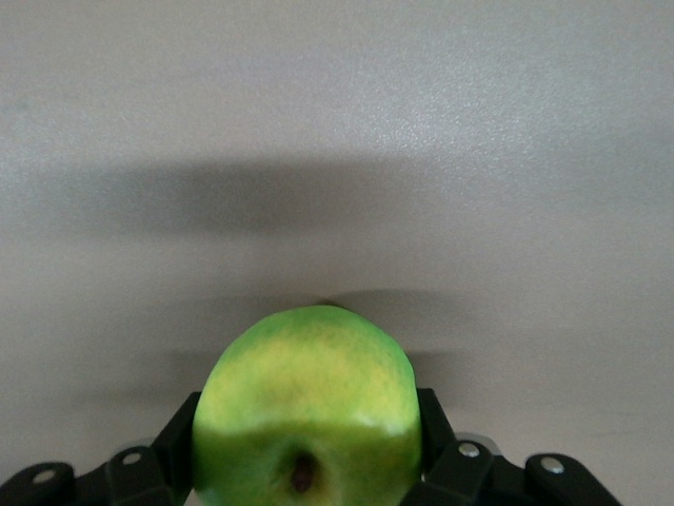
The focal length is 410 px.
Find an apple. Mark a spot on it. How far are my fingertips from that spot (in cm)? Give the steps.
Where the fingertips would meet: pixel (312, 403), depth ≈ 16.4 cm
Apple: pixel (308, 421), depth ≈ 11.2 cm
Forward = object depth − fingertip depth = 11.2 − 16.4 = -5.2 cm
Right of the fingertips ≈ 0.2 cm
Down from the fingertips ≈ -1.4 cm
Distance = √(forward² + right² + down²) = √((-5.2)² + 0.2² + (-1.4)²) = 5.4 cm
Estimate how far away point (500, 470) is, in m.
0.105
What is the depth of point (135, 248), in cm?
16.7
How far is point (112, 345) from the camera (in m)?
0.177
